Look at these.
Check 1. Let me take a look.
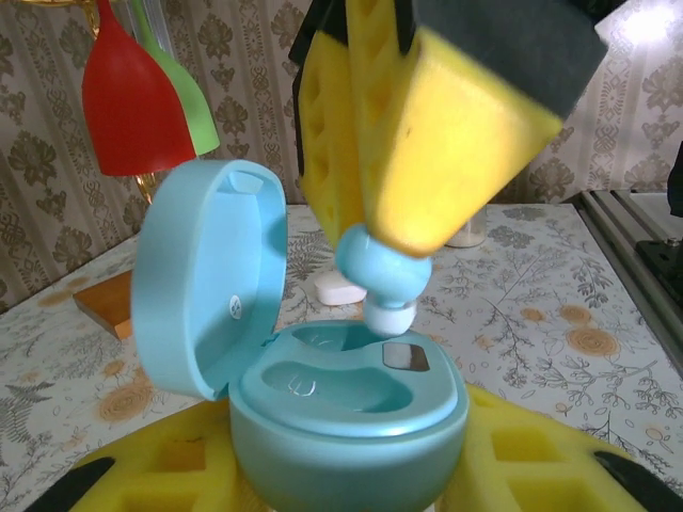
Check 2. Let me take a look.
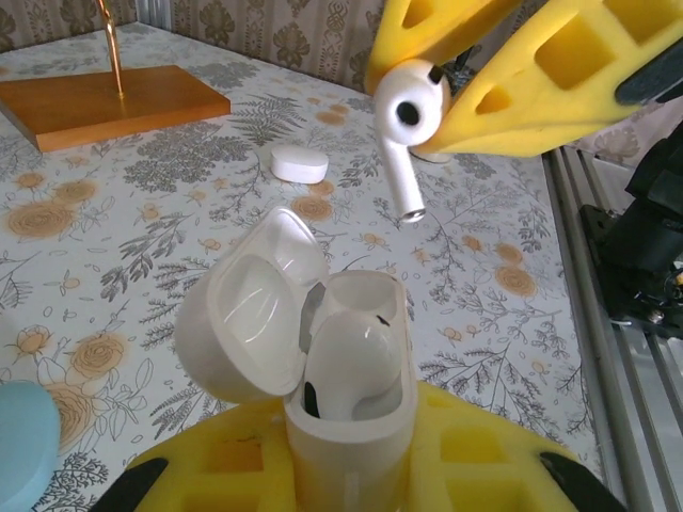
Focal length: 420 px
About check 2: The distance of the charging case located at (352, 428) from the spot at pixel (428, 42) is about 69 mm.
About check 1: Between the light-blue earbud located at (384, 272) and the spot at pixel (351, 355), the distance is 17 mm.
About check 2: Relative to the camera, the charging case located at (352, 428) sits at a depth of 59 mm.
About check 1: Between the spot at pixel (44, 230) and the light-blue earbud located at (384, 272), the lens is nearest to the light-blue earbud located at (384, 272).
